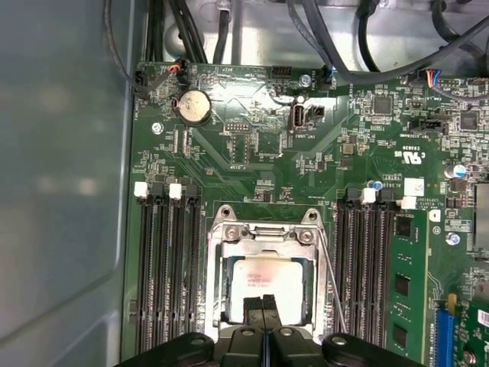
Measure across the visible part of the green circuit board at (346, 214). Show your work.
Actual size: about 22.4 cm
Edge pixels: (128, 211), (474, 217)
Size in pixels = sqrt((474 - 128)^2 + (217 - 211)^2) = 346 px
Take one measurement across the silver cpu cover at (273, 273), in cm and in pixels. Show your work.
Actual size: about 7.5 cm
Edge pixels: (207, 272), (326, 275)
Size in pixels = sqrt((326 - 207)^2 + (275 - 272)^2) = 119 px
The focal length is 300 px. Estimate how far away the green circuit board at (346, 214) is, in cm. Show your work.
Depth = focal length * actual size / size in pixels = 300 * 22.4 / 346 = 19.4 cm
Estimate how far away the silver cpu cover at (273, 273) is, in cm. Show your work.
Depth = focal length * actual size / size in pixels = 300 * 7.5 / 119 = 18.9 cm
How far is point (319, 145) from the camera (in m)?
0.197
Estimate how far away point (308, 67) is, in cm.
21.1
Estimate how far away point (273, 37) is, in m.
0.212
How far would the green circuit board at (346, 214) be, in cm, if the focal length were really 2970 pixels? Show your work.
Depth = focal length * actual size / size in pixels = 2970 * 22.4 / 346 = 192.3 cm
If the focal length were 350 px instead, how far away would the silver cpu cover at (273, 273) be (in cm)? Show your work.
Depth = focal length * actual size / size in pixels = 350 * 7.5 / 119 = 22.1 cm
